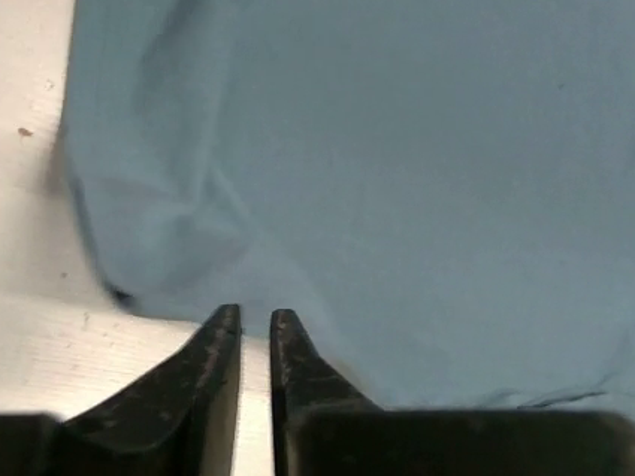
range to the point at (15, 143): 30.3 cm.
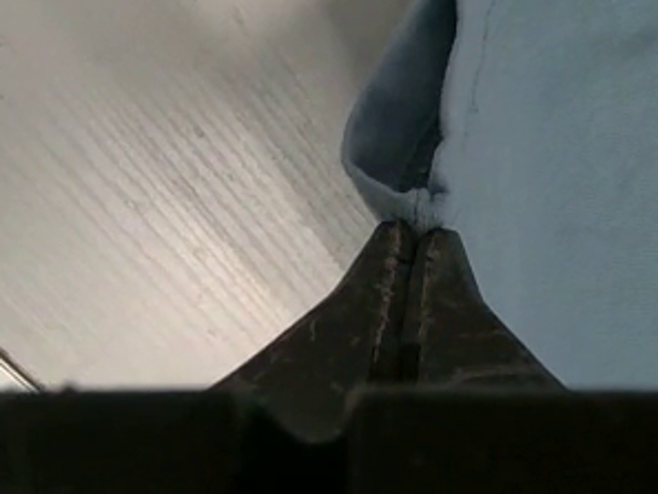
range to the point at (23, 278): 21.3 cm.
